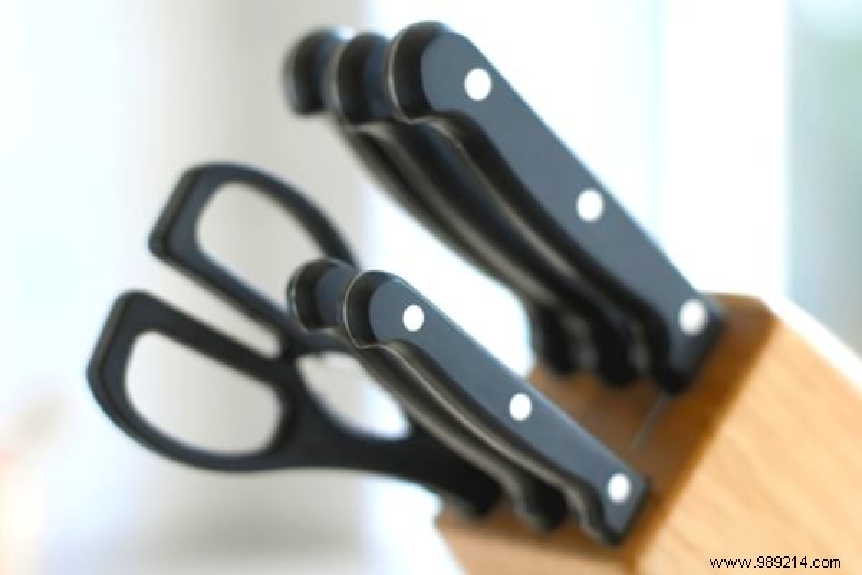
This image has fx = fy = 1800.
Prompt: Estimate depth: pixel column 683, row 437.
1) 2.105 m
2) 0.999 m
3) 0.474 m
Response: 3

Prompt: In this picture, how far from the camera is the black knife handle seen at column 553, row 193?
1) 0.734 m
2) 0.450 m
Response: 2

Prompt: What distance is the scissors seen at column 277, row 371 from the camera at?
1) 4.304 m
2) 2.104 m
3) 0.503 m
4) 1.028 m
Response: 3

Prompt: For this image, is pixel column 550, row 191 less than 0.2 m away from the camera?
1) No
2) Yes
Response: 1

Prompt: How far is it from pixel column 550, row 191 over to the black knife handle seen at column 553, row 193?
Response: 0.001 m

